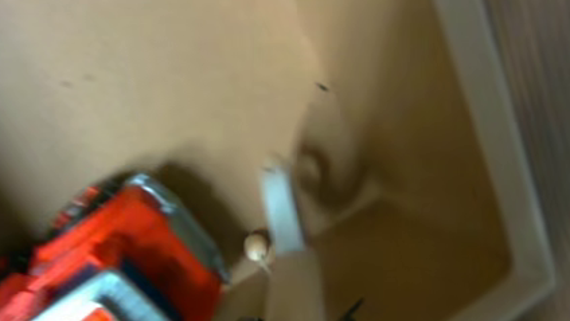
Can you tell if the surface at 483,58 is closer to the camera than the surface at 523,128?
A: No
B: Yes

B

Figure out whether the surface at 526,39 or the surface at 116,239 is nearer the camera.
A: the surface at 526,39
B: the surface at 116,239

B

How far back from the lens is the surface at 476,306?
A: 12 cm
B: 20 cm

A

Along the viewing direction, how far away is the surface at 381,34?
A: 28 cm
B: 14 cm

B

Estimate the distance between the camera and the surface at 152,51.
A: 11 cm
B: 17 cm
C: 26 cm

B

